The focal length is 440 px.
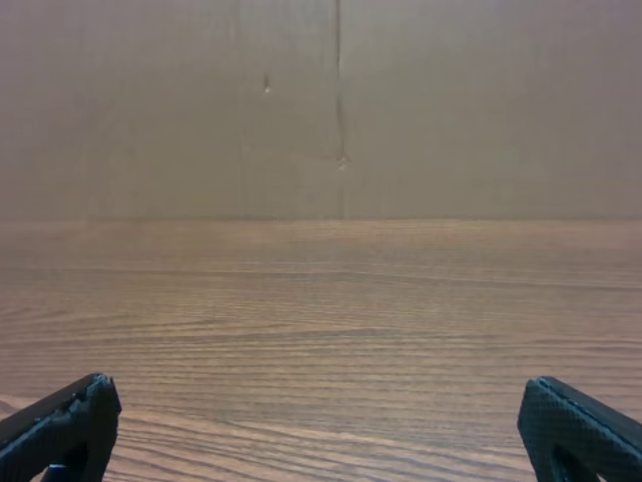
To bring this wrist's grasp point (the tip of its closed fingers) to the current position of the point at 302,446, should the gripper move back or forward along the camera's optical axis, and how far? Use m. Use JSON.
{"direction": "forward", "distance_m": 0.205}

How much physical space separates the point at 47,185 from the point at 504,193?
729mm

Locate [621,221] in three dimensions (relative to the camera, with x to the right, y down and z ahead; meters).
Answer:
(0.395, -0.025, 0.567)

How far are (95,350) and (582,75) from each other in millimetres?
620

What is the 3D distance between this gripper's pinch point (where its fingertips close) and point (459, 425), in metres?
0.25

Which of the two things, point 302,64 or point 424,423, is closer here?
point 424,423

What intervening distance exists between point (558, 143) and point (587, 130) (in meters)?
0.04

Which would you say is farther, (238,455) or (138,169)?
(138,169)

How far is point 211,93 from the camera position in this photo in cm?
60.9

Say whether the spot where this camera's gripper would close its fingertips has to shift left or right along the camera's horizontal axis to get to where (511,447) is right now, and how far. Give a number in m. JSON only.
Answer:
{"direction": "right", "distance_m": 0.126}

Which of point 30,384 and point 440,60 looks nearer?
point 30,384

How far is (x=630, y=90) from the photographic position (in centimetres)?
51.4

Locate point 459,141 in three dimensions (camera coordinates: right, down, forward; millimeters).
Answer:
(184, -132, 575)

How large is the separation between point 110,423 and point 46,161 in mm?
759

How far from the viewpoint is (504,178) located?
584mm

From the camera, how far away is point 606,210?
0.58m

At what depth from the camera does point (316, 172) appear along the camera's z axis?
2.066ft

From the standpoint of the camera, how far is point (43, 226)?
730 mm

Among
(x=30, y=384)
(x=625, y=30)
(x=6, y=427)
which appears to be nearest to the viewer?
(x=6, y=427)

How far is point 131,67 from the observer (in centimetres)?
61.4

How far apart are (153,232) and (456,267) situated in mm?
448

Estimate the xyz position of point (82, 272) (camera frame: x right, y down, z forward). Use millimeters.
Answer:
(-312, 41, 563)

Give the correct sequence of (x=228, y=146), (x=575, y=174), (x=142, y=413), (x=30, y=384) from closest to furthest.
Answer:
(x=142, y=413)
(x=30, y=384)
(x=575, y=174)
(x=228, y=146)

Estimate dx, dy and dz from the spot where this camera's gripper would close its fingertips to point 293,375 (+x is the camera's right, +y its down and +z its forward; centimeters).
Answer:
(-2.2, 7.8, 26.8)

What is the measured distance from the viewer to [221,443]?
12.08 inches

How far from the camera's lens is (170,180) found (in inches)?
26.74

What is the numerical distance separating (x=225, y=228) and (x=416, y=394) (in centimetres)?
41.4
